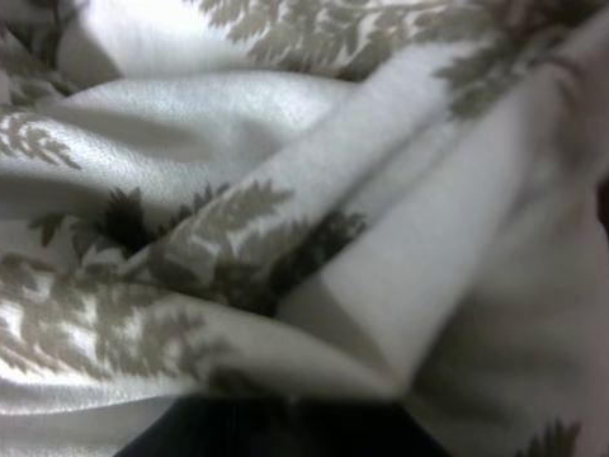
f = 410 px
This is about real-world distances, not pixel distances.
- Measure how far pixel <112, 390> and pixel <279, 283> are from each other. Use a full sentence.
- The segment joining pixel <112, 390> and pixel <279, 283> has a length of 4.0 centimeters.
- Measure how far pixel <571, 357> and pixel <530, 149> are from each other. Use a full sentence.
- The segment joining pixel <571, 357> and pixel <530, 149> has a length of 4.5 centimeters.
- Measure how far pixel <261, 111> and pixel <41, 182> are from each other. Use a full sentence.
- The segment joining pixel <261, 111> and pixel <41, 182> has a length of 5.7 centimeters.
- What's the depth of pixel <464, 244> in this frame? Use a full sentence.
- Pixel <464, 244> lies at roughly 8.6 centimeters from the camera.
